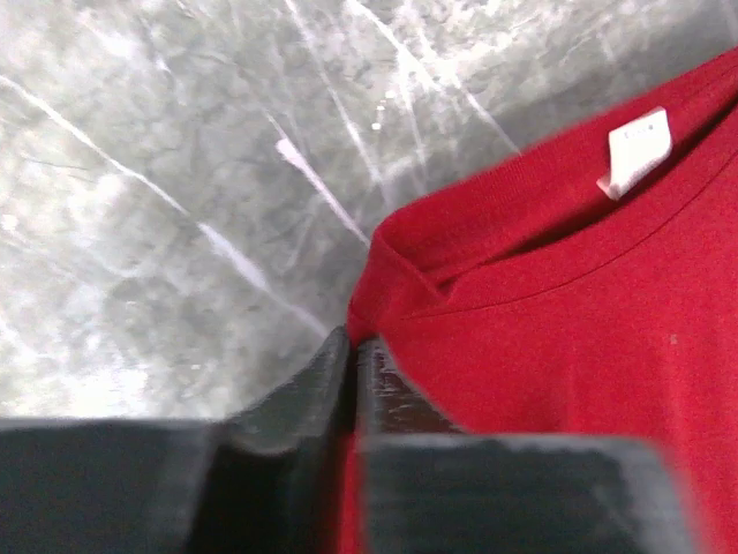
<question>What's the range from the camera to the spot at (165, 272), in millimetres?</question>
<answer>Around 167 millimeters.</answer>
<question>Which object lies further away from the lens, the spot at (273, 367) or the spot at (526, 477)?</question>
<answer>The spot at (273, 367).</answer>
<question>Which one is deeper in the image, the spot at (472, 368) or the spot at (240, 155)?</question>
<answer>The spot at (472, 368).</answer>
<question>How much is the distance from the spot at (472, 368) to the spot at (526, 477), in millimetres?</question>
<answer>Around 171 millimeters.</answer>
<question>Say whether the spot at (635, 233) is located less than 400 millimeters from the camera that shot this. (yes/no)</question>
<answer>Yes.</answer>
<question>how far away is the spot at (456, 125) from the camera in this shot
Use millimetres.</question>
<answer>Around 194 millimeters.</answer>
